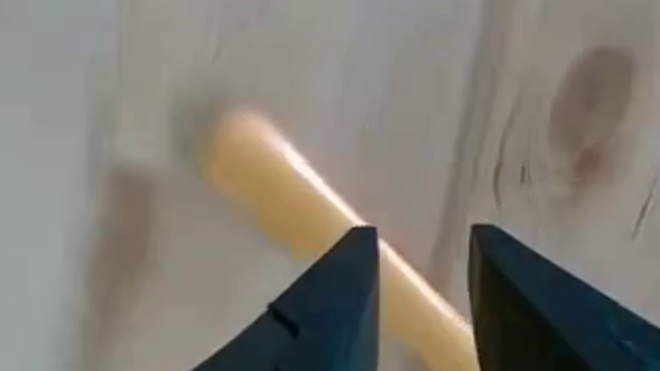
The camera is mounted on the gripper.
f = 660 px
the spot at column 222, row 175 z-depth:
16.3 cm
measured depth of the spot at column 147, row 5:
15.4 cm
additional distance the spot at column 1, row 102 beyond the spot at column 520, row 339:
8.1 cm
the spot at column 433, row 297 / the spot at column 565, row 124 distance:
5.3 cm
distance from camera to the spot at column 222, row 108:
15.9 cm
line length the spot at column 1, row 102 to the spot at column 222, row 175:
5.6 cm
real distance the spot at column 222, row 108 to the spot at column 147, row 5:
3.0 cm
